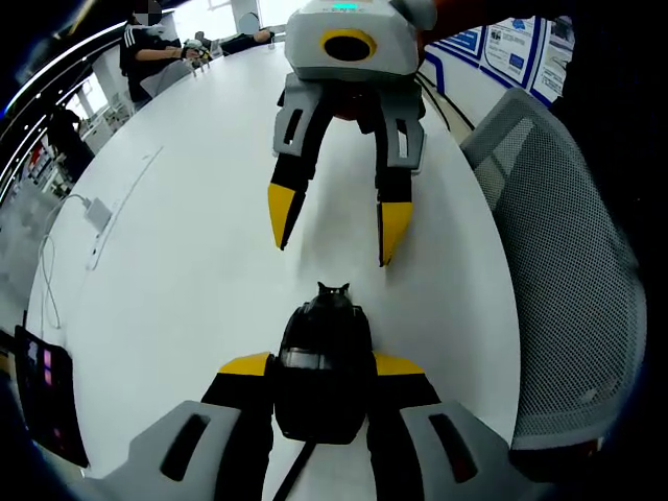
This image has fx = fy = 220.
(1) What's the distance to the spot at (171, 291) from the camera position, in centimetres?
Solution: 19.1 cm.
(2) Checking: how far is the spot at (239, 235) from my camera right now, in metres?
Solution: 0.220 m.
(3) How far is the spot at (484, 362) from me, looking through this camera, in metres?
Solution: 0.152 m.
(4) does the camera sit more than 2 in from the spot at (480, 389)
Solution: Yes.
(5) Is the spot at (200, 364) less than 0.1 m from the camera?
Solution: No.
